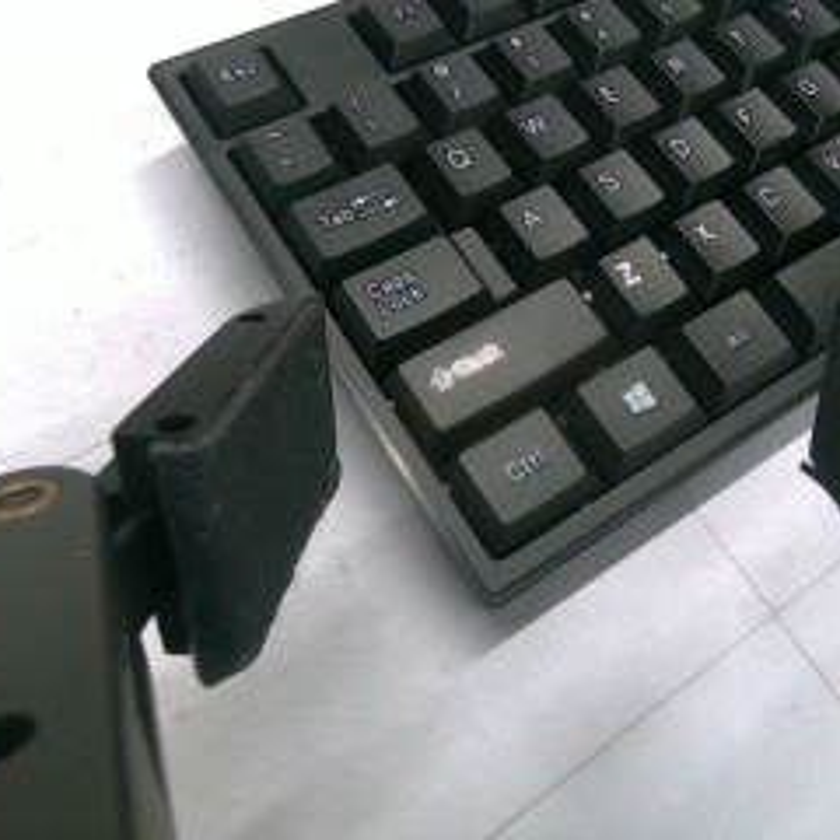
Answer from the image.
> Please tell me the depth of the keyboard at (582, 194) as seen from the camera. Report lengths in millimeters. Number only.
149
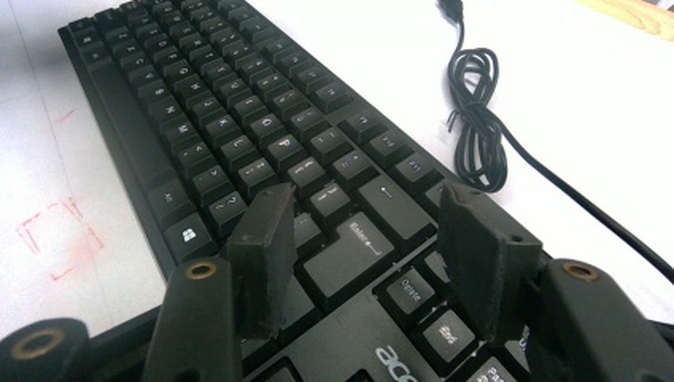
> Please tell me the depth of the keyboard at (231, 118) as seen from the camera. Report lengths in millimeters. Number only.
183
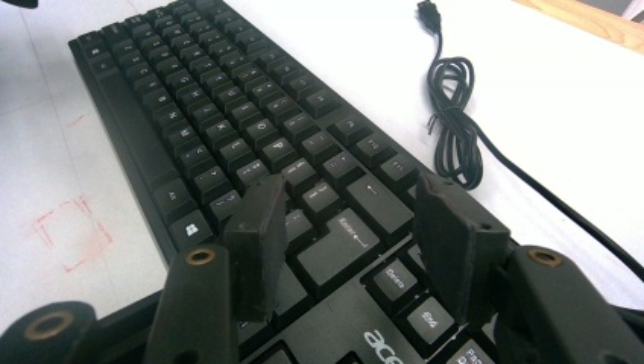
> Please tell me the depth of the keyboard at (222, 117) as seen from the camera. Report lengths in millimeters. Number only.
193
